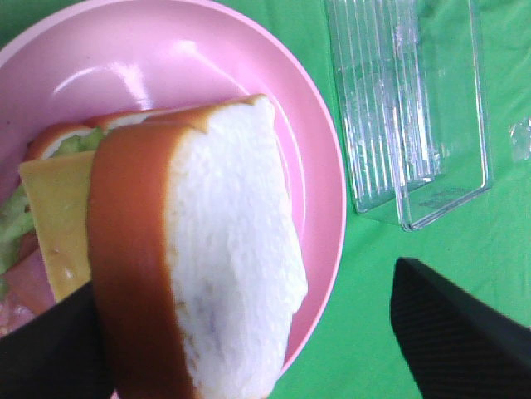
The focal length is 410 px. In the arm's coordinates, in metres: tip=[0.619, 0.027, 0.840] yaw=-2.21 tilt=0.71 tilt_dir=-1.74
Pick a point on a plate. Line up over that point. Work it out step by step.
Plate: at (98, 57)
Where the gripper would land: (127, 230)
Error right in the picture ≈ -0.015 m
Error up in the picture ≈ 0.082 m
Picture right, in the arm's axes = (cos(yaw), sin(yaw)) = (cos(-2.21), sin(-2.21)) = (-0.597, -0.803)
Picture up, in the arm's axes = (-sin(yaw), cos(yaw)) = (0.803, -0.597)
Move = error right * picture right + error up * picture up = -0.015 * (-0.597, -0.803) + 0.082 * (0.803, -0.597) = (0.075, -0.037) m
Goal = tip + move = (0.619, 0.027) + (0.075, -0.037) = (0.694, -0.010) m
Length of the move = sqrt(0.075^2 + (-0.037)^2) = 0.084 m
Lined up to begin with (within 0.02 m)? 0.084 >= 0.02, so no
